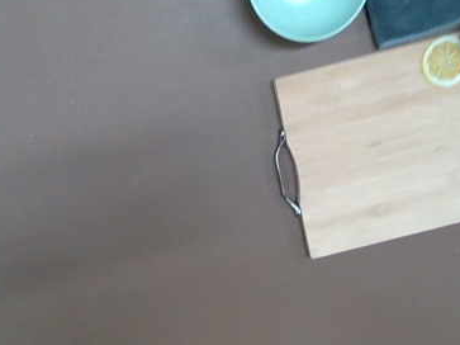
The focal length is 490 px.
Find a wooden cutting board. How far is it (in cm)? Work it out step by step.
Pixel: (384, 143)
Edges: (401, 47), (445, 224)
Span in the image = √((445 - 401)² + (224 - 47)²) = 182 px
Physical span ≈ 23.5 cm
Distance = focal length · physical span / span in the image = 490 · 23.5 / 182 = 63.3 cm
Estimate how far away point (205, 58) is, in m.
0.575
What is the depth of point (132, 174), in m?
0.607
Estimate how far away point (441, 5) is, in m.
0.569
